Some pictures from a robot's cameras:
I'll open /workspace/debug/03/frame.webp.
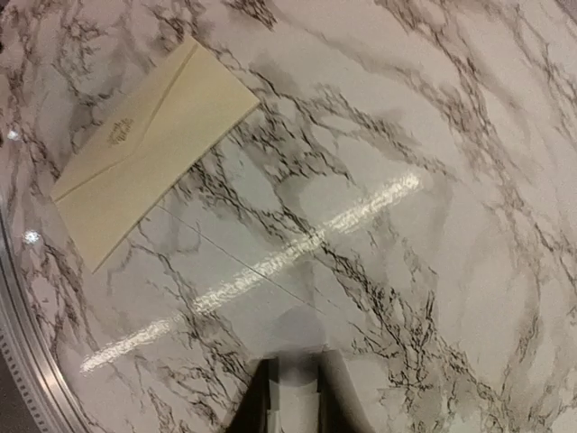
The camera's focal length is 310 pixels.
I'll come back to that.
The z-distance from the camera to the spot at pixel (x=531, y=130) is 20 centimetres.
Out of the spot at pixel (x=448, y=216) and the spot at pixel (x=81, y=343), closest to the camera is the spot at pixel (x=448, y=216).
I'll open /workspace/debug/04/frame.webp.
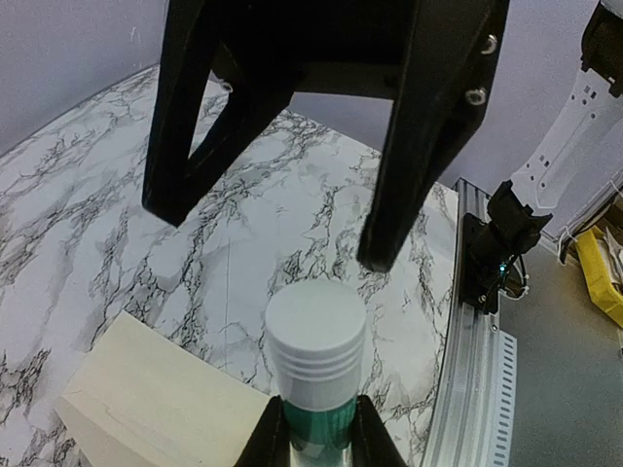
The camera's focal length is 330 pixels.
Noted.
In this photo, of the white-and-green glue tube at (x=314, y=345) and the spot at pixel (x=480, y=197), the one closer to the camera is the white-and-green glue tube at (x=314, y=345).
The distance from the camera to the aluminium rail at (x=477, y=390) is 34 centimetres.
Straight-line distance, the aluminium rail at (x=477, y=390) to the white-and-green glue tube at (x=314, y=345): 39 centimetres.
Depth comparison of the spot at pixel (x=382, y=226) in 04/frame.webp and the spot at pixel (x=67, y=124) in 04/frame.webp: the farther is the spot at pixel (x=67, y=124) in 04/frame.webp.
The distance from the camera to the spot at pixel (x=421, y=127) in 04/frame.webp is 6 centimetres.
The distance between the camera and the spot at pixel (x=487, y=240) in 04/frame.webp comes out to 44 centimetres.
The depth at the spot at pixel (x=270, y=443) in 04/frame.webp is 7 centimetres.
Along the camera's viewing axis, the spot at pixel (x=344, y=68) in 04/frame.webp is 11 centimetres out.
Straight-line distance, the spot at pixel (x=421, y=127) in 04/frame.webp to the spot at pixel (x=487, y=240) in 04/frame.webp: 45 centimetres.
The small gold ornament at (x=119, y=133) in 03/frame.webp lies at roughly 26 centimetres from the camera.
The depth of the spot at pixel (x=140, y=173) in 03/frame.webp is 25 centimetres.
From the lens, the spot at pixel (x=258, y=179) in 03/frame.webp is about 23 centimetres away.
